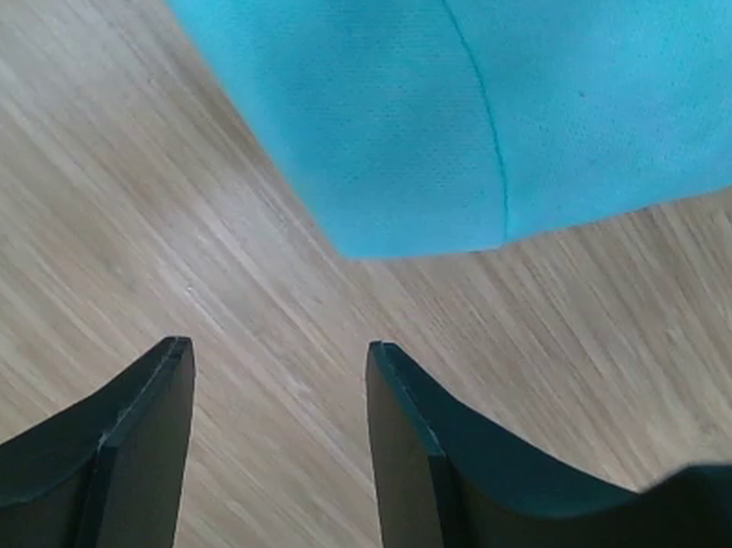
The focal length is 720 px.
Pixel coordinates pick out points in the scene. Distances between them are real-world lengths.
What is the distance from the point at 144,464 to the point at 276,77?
0.338ft

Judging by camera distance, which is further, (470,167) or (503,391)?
(503,391)

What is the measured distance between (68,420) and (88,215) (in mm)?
125

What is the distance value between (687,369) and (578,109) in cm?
11.2

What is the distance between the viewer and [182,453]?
133mm

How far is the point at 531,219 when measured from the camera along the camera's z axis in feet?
0.636

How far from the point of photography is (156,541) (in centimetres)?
11.0

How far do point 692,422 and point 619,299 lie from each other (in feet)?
0.196

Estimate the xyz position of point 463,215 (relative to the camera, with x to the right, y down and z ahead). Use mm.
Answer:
(25, -15, 190)

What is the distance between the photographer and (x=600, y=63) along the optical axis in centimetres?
17.4

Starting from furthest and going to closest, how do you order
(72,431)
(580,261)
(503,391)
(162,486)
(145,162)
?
(503,391), (580,261), (145,162), (162,486), (72,431)

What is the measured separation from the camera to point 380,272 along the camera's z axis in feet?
0.729

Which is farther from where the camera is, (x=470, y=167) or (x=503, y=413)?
(x=503, y=413)

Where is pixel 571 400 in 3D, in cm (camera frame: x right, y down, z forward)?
(6.8, 4.3, 25.0)

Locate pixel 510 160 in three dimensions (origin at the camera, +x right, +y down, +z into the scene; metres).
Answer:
(0.035, -0.028, 0.183)

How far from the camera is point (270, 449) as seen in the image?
0.826ft

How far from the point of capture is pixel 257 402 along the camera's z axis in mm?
242

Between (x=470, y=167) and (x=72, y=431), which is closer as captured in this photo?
(x=72, y=431)

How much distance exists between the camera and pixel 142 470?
9.7 centimetres

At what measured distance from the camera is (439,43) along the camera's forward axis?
6.69 inches

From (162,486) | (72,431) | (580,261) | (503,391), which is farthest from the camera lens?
(503,391)

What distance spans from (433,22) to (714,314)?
13.6 centimetres

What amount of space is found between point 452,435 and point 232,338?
14.4 cm
